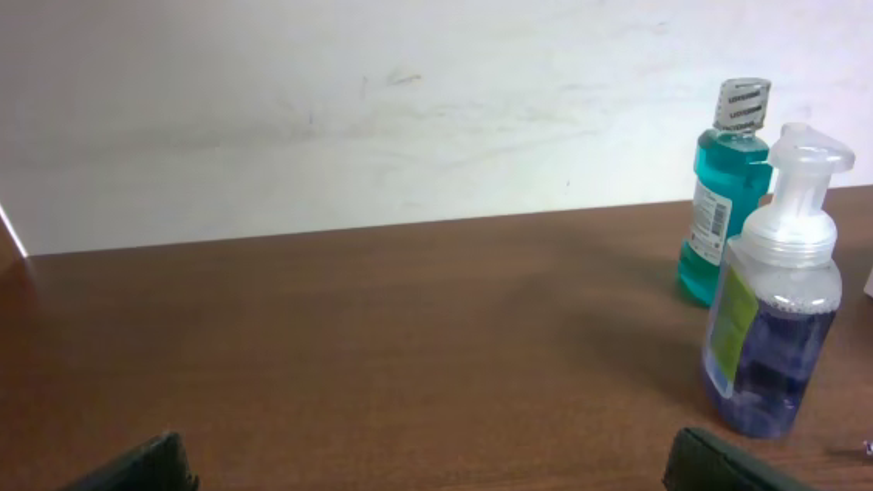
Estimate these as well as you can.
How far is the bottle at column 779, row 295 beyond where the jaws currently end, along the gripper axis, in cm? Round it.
16 cm.
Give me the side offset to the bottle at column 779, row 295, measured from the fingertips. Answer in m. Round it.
Right: 0.18 m.
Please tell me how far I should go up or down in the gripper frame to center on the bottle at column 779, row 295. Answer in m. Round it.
Down: 0.05 m.
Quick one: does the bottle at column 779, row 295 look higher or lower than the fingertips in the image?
Higher.
